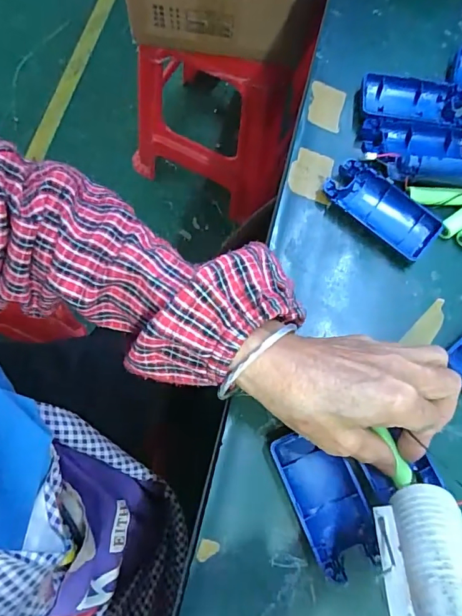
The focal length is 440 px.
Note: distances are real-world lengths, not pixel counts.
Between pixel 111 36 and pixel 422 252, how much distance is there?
1.227 m

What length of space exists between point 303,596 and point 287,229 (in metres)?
0.261

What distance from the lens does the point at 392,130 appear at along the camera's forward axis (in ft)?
1.217

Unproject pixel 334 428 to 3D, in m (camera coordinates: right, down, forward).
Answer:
(0.058, 0.068, 0.248)

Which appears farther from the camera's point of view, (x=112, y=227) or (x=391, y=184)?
(x=391, y=184)

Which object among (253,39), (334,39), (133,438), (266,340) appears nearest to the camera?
(266,340)

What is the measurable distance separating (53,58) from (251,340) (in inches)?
56.07

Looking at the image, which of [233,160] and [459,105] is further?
[233,160]

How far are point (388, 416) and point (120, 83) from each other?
1269mm

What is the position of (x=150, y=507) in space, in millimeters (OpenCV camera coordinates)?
(-97, 239, 526)

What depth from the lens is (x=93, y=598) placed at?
46.0cm

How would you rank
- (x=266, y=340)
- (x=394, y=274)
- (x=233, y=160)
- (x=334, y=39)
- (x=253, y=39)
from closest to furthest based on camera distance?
(x=266, y=340), (x=394, y=274), (x=334, y=39), (x=253, y=39), (x=233, y=160)

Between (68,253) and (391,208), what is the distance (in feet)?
0.835

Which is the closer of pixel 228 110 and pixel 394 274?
pixel 394 274

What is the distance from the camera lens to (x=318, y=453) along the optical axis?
1.022 ft

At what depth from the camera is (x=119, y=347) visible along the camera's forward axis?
1.906 feet

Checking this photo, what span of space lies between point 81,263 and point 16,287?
0.051 metres

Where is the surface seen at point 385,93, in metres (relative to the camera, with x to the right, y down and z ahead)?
(0.135, -0.188, 0.383)

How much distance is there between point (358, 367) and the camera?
25.0cm

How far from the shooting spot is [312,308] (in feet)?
1.107

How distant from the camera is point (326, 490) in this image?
303 mm

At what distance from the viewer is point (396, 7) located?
418mm

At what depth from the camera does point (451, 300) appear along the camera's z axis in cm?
34.3
